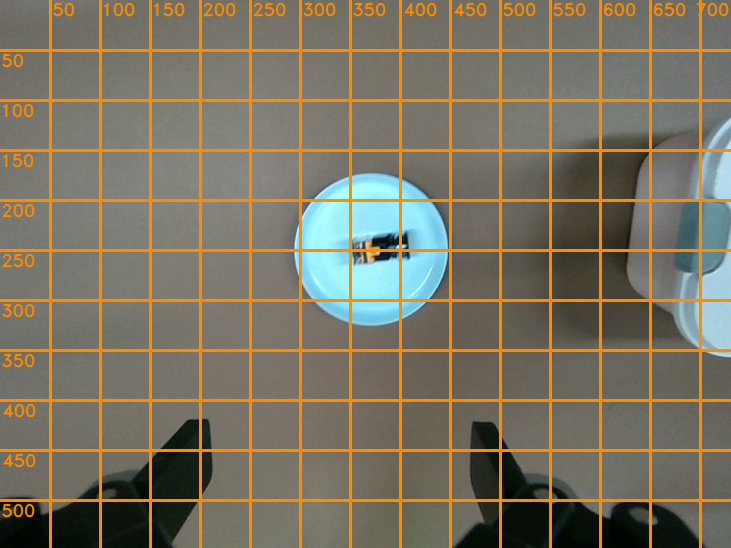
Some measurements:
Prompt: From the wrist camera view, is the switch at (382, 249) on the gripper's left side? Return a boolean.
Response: False

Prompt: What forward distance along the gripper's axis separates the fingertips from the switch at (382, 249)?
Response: 35.5 centimeters.

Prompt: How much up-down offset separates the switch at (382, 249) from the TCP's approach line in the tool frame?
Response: 6.5 centimeters up.

